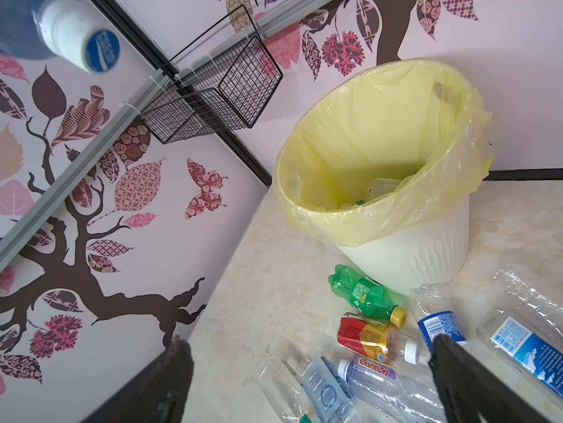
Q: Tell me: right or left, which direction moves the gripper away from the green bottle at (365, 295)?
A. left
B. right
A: A
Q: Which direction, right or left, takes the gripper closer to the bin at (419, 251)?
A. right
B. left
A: A
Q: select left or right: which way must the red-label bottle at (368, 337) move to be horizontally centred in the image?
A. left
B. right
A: A
